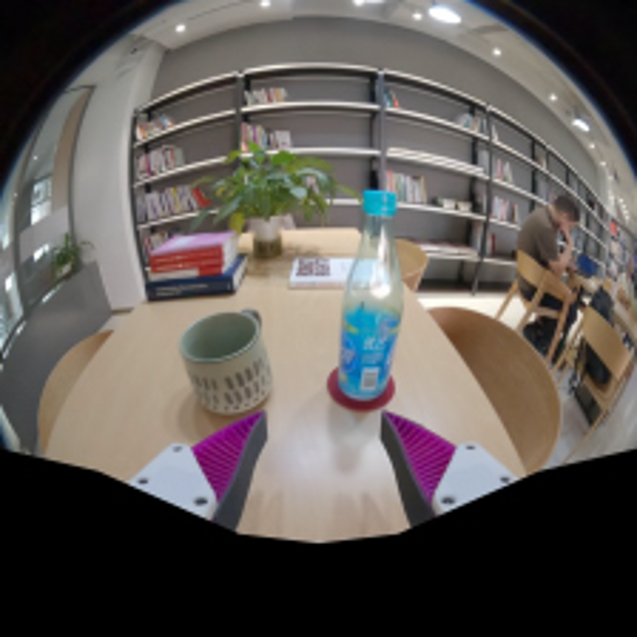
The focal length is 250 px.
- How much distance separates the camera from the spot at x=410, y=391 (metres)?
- Approximately 0.297 m.
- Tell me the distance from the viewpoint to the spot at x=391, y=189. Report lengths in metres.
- Approximately 1.763 m.
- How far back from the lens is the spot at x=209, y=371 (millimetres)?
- Approximately 219 mm.
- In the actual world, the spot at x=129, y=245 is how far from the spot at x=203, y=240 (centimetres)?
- Approximately 187.3 cm.
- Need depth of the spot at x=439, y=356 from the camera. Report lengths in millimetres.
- Approximately 351 mm.
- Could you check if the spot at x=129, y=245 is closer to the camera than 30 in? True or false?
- False.
